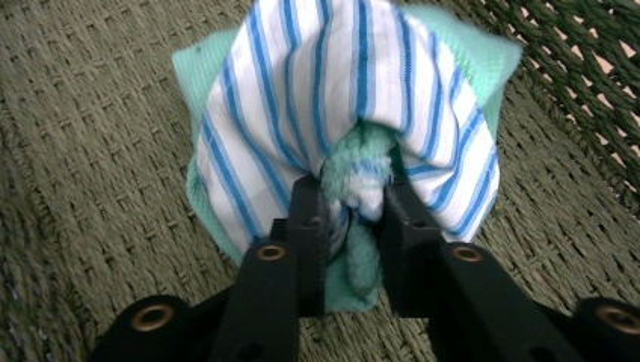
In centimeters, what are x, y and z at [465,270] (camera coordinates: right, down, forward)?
(2.9, 1.8, 6.5)

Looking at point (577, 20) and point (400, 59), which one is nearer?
point (400, 59)

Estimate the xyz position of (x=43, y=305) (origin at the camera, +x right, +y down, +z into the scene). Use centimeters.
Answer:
(-11.2, 5.0, 13.1)

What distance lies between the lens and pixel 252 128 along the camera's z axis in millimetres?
97

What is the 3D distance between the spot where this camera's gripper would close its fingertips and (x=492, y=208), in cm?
9.2

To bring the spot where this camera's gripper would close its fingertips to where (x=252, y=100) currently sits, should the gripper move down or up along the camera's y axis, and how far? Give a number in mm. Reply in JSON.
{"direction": "up", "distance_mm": 31}

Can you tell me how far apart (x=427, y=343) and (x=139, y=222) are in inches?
5.81

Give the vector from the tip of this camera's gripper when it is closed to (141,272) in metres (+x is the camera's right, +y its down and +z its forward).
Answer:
(-0.094, 0.036, 0.040)

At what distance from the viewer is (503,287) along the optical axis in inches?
2.37

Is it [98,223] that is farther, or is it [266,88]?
[98,223]

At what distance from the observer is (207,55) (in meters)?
0.110

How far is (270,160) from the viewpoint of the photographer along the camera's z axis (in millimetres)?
100

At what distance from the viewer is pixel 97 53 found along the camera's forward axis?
18.2 cm

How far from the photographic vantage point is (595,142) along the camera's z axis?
6.42 inches

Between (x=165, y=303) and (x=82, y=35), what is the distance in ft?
0.635

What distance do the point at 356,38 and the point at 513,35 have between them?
0.139m

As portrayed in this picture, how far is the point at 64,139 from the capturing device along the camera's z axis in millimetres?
169

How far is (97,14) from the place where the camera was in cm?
18.8

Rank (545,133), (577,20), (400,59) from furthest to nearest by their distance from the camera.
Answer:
(545,133) > (577,20) > (400,59)

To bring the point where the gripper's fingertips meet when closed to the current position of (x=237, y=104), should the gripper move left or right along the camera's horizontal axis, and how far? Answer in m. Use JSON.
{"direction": "left", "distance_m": 0.034}

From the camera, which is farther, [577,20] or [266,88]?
[577,20]

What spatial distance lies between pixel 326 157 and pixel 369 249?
0.029m

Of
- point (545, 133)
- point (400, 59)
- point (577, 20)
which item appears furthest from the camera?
point (545, 133)

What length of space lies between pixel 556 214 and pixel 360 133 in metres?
0.136

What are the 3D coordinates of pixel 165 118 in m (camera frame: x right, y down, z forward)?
(-0.082, -0.033, 0.173)

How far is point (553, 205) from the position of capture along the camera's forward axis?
16.4 centimetres
